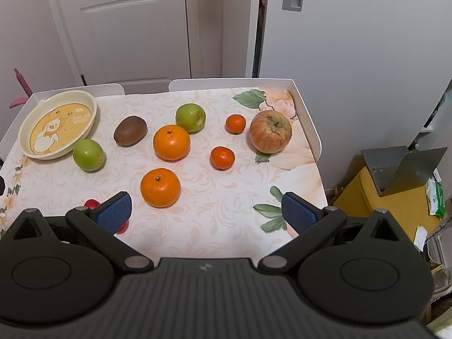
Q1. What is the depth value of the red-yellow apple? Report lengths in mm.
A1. 350 mm

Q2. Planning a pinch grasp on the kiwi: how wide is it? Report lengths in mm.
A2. 65 mm

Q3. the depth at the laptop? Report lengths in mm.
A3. 545 mm

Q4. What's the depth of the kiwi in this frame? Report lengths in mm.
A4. 397 mm

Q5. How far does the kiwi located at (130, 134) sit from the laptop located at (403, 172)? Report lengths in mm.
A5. 790 mm

